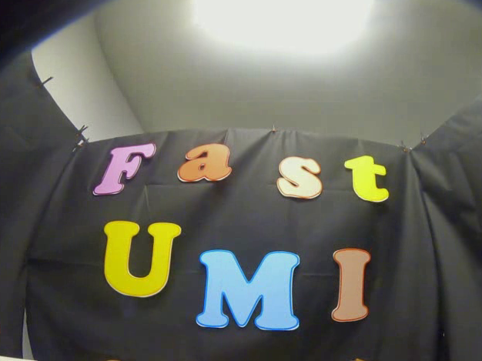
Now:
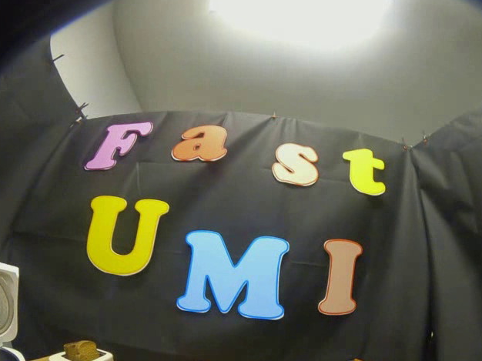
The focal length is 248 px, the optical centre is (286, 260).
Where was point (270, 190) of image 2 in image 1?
[277, 205]
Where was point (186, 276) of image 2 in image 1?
[203, 294]
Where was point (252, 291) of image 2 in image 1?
[267, 304]
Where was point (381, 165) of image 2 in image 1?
[383, 171]
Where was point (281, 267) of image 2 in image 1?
[293, 280]
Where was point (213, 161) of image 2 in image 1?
[219, 180]
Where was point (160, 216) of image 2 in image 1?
[173, 238]
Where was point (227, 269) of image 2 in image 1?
[242, 285]
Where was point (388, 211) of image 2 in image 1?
[393, 216]
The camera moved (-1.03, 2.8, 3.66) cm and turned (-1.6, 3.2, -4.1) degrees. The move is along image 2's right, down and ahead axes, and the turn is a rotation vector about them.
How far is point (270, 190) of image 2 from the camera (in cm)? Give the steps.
Match in image 1: (277, 205)
Lens distortion: too large to triangulate
Estimated depth ≈ 89.7 cm
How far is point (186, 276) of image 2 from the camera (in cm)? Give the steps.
Match in image 1: (203, 294)
Lens distortion: too large to triangulate
Estimated depth ≈ 76.8 cm
